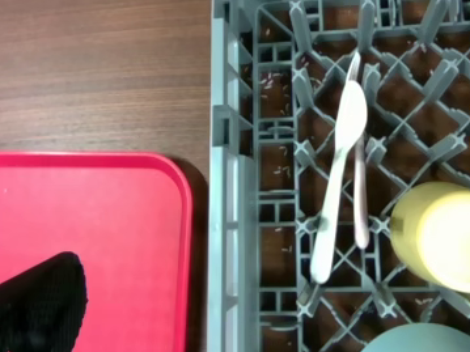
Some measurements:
Compared with the jaws, the white plastic spoon at pixel (350, 126) is off to the right.
From the fingertips, the distance to the cup at pixel (454, 230) comes to 176mm.
